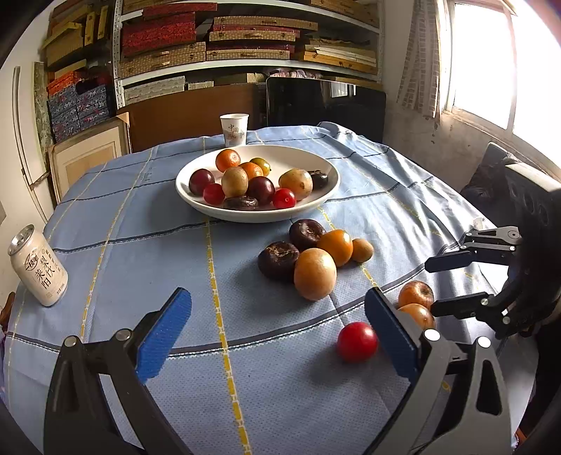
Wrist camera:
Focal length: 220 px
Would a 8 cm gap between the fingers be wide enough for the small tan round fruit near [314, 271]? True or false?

True

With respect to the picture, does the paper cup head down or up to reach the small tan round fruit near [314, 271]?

down

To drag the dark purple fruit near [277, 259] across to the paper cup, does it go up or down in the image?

up

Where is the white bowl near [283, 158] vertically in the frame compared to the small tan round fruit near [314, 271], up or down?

up

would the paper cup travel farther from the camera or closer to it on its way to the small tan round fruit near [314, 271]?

closer

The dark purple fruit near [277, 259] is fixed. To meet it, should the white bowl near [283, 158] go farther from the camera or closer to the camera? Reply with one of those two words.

closer

